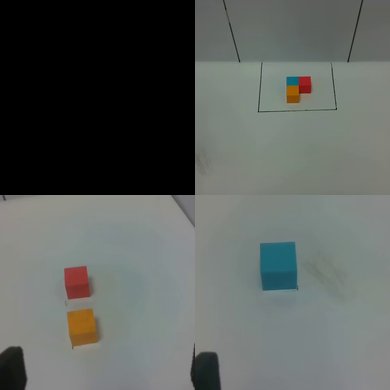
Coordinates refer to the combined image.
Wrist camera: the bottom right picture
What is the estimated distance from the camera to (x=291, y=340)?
1.106ft

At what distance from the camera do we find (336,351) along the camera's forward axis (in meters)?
0.33

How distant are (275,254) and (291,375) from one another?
0.14 meters

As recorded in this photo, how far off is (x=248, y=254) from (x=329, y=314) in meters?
0.14

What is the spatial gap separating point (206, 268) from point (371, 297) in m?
0.22

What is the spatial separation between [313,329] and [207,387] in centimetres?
25.6

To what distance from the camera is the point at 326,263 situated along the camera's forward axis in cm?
38.0

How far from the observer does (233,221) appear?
0.42 metres

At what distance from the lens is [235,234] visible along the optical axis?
0.41 meters

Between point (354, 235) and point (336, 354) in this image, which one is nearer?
point (336, 354)

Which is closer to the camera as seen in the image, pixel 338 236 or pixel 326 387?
pixel 326 387

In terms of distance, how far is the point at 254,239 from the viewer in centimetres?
40.2

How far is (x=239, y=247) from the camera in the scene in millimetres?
398

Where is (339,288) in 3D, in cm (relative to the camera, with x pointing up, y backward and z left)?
(0.5, -36.3, -6.1)

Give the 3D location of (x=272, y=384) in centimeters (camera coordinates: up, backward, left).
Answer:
(-9.8, -31.7, 2.1)

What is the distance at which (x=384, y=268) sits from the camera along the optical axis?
0.37 m

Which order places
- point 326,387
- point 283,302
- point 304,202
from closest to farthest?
point 326,387 < point 283,302 < point 304,202

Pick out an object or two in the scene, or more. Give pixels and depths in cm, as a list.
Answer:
- blue cube [277,265]: 32.7 cm
